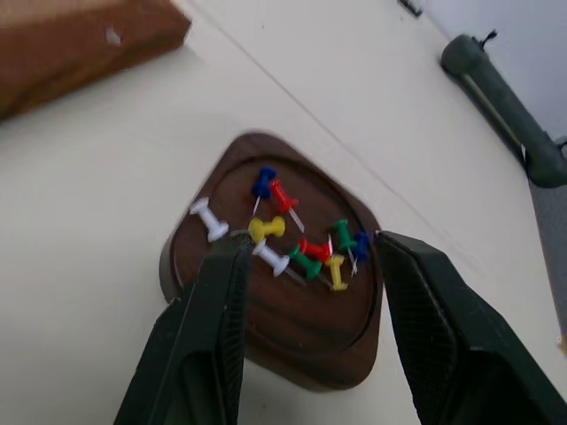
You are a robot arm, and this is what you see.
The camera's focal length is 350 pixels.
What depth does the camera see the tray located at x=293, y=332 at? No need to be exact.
The tray located at x=293, y=332 sits 14 centimeters from the camera.
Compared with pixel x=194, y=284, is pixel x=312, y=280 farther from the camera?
yes
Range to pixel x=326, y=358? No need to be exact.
Pixel x=326, y=358 lies at roughly 14 centimeters from the camera.
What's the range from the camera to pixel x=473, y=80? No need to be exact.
Along the camera's viewing axis, pixel x=473, y=80 is 46 centimeters out.
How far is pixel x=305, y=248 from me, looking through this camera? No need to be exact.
Relative to the camera, pixel x=305, y=248 sits at a depth of 16 centimeters.
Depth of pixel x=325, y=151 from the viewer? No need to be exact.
Pixel x=325, y=151 sits 23 centimeters from the camera.
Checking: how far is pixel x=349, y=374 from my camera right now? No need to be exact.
The camera depth at pixel x=349, y=374 is 14 centimeters.
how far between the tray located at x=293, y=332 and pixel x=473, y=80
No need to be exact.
distance from the tray located at x=293, y=332 to pixel x=473, y=80 is roughly 47 centimeters
